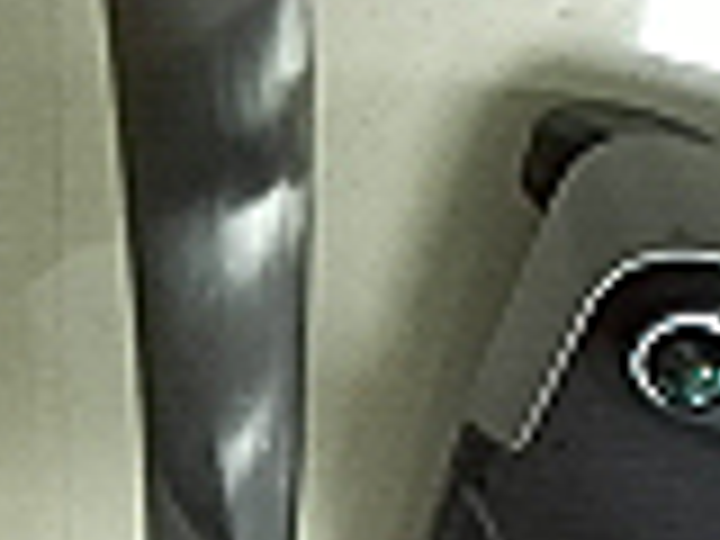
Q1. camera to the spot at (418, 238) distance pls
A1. about 705mm

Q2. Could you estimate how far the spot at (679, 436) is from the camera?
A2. about 423mm

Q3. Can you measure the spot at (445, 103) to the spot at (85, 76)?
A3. about 315mm

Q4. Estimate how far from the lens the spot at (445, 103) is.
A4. about 649mm

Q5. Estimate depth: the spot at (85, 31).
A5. about 684mm

